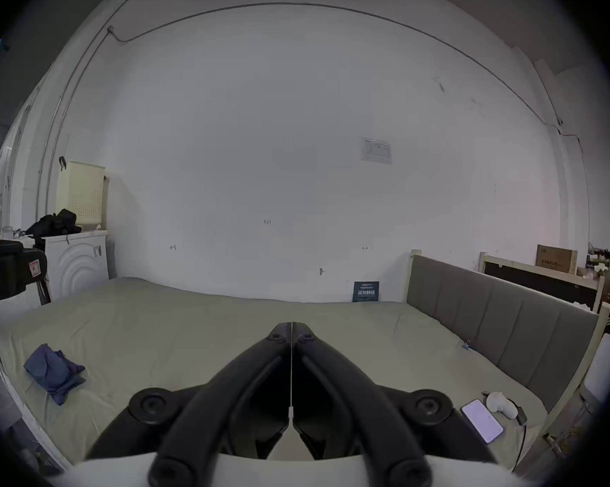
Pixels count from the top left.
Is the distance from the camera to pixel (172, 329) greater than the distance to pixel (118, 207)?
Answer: no
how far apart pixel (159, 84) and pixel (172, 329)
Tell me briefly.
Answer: The Euclidean distance from pixel (159, 84) to pixel (172, 329) measures 175.2 cm.
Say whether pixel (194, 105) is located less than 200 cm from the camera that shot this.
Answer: yes
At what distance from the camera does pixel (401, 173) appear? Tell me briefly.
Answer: The range from the camera to pixel (401, 173) is 117.9 cm.
